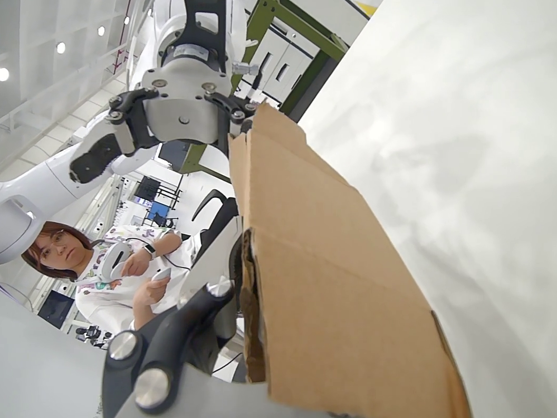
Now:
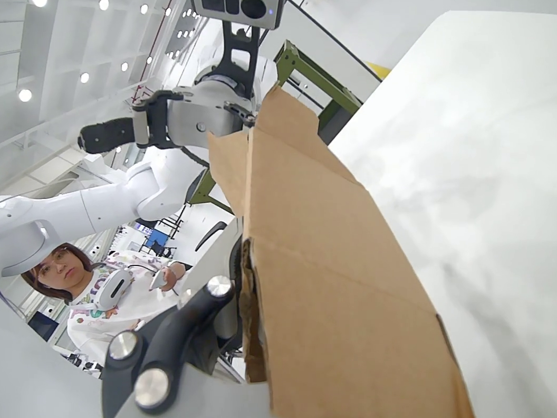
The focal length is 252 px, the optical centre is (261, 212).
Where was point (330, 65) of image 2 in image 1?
[318, 9]
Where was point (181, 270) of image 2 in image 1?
[179, 241]
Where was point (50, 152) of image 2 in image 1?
[37, 132]
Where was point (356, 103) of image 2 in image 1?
[343, 49]
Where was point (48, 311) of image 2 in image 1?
[62, 289]
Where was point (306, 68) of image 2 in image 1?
[288, 16]
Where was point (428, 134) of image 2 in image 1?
[413, 82]
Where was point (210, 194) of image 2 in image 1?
[200, 162]
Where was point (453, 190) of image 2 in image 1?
[437, 144]
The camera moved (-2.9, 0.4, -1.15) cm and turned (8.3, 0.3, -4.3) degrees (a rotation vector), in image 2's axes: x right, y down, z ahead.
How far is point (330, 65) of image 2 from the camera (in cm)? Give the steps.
Same point in image 1: (318, 9)
Lens distortion: too large to triangulate
Estimated depth ≈ 119.5 cm
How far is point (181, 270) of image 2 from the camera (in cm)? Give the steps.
Same point in image 1: (179, 241)
Lens distortion: small
With the camera's turn undone = (179, 241) rotated by (-8.3, -0.3, 4.3) degrees = (172, 272)
Disparity in x = 172 - 181 = -9 px, too small to triangulate
Estimated depth ≈ 99.5 cm
